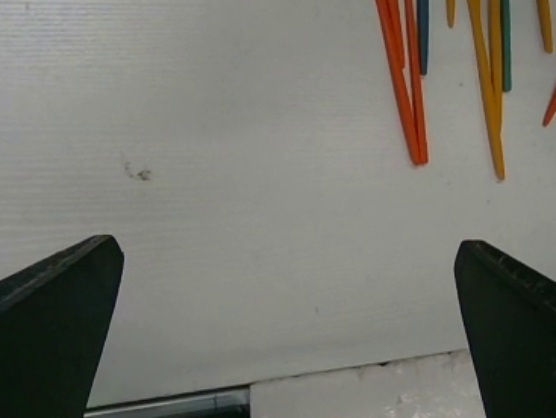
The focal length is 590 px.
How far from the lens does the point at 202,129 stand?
37.4 cm

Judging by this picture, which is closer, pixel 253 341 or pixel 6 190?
pixel 6 190

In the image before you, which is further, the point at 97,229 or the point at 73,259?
the point at 97,229

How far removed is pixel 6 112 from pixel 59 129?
0.030 metres

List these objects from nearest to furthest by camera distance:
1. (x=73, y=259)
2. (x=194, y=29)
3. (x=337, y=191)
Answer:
(x=73, y=259)
(x=194, y=29)
(x=337, y=191)

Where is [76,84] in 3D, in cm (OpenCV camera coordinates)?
(-12.0, -7.4, 35.4)

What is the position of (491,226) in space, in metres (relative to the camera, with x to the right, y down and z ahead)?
(0.157, 0.013, 0.430)

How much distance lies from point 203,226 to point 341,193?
95 mm

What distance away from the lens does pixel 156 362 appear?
37.2 cm

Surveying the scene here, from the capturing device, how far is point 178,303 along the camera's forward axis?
37.4cm

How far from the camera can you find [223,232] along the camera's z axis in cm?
38.0

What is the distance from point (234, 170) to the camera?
38.0cm

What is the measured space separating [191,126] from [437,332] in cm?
22.3

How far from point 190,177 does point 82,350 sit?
249mm

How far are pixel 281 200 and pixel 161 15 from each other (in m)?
0.138

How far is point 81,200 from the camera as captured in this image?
0.357 metres

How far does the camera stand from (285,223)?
0.389 meters

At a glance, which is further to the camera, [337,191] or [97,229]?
[337,191]

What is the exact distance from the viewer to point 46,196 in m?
0.352

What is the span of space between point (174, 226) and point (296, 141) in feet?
0.313

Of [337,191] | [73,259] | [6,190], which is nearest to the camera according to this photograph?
[73,259]

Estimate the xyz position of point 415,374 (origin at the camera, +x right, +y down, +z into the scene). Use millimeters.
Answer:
(97, 116, 415)

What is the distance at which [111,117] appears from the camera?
360 millimetres
